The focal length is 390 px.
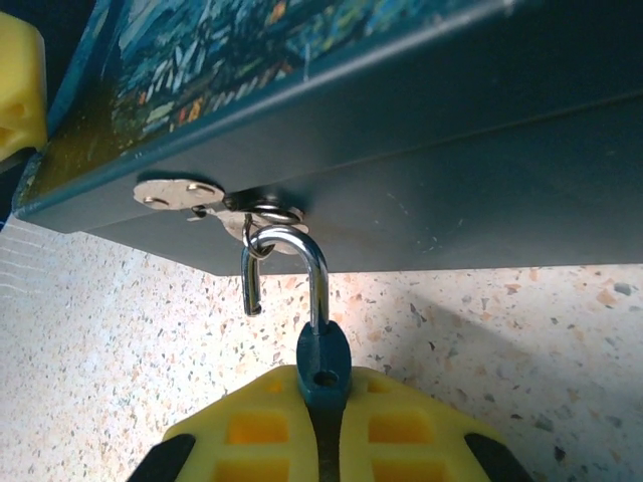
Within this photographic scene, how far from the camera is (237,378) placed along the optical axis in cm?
14.0

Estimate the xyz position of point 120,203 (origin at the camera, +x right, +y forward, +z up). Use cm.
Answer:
(-4.5, 8.7, 0.9)

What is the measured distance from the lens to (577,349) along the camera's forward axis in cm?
8.0

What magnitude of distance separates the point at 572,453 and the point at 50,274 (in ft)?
1.191

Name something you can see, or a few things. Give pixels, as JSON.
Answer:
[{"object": "tin", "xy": [422, 151]}]

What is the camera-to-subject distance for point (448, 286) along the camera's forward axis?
10.3 centimetres

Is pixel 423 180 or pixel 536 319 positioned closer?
pixel 423 180

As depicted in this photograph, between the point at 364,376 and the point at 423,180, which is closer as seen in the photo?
the point at 423,180

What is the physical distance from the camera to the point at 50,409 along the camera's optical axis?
9.08 inches

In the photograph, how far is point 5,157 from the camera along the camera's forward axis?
0.377 ft

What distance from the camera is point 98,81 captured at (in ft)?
0.328

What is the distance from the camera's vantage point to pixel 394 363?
0.105 metres

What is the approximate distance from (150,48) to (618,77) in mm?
83

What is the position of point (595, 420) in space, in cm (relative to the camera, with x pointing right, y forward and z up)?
(5.2, 7.5, -3.4)

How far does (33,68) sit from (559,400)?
0.140 m

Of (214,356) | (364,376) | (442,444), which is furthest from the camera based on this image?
(214,356)

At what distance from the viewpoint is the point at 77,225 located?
109mm

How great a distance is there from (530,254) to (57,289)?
32.3 centimetres
